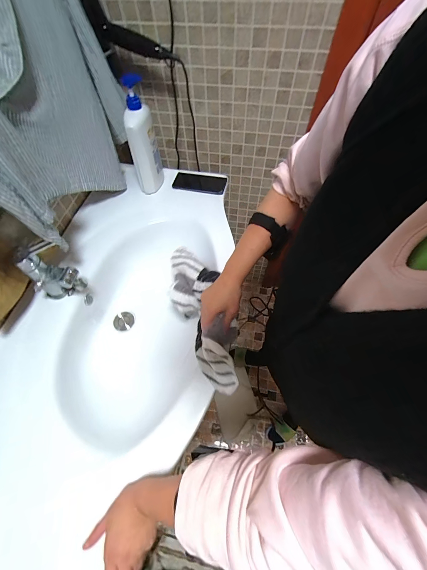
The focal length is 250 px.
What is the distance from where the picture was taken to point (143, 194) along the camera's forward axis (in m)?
0.809

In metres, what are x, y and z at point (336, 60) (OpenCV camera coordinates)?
(0.316, -0.577, 0.636)

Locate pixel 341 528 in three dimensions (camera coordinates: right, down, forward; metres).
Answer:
(0.085, 0.161, 0.164)

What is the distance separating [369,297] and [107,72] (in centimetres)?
78.9

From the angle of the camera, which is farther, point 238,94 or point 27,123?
point 238,94

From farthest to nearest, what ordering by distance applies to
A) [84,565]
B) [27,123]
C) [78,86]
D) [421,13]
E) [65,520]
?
[78,86]
[27,123]
[65,520]
[84,565]
[421,13]

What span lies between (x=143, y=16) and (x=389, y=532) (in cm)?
100.9

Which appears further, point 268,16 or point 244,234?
point 268,16

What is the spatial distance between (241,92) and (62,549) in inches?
44.35

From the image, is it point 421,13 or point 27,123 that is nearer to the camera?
point 421,13

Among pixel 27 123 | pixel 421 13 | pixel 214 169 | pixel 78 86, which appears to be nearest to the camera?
pixel 421 13

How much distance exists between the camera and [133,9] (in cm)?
62.5

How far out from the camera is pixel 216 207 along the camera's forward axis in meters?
0.791

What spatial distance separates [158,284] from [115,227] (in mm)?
213

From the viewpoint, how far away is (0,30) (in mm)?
422

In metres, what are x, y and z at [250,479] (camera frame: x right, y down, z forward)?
(0.038, 0.198, 0.253)

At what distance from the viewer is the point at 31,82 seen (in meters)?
0.496

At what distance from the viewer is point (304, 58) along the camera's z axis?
64.8 centimetres

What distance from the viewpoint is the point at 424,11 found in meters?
0.161

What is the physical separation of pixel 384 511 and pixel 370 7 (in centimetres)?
89.2

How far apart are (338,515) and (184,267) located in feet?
1.544

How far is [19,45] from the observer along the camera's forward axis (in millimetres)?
438

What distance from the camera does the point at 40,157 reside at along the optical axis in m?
0.553
